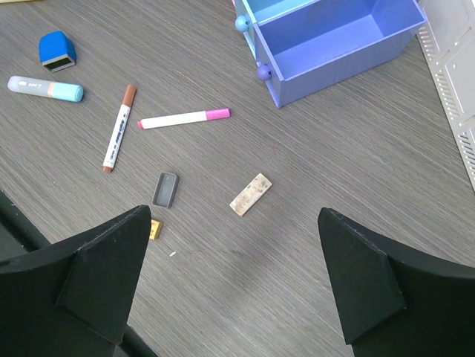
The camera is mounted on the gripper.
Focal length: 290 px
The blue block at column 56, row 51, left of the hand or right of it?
Looks like left.
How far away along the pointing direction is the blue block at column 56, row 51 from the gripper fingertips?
Around 0.315m forward.
